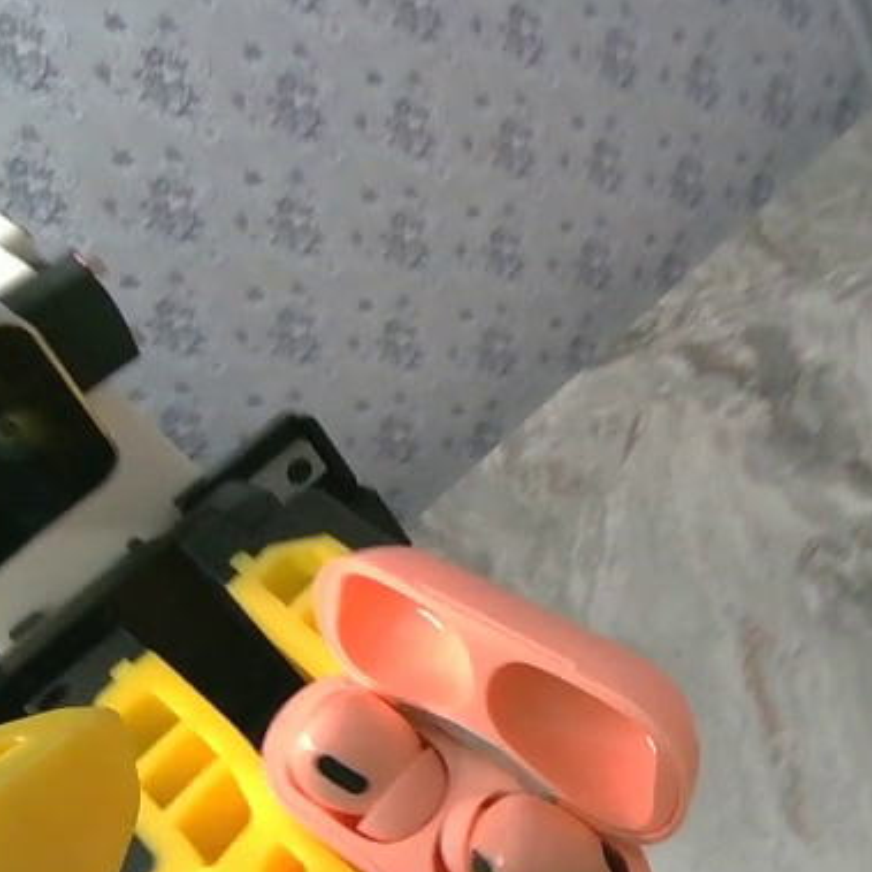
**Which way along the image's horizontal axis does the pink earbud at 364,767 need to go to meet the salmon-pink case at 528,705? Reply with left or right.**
right

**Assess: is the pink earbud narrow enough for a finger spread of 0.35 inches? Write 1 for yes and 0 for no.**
0

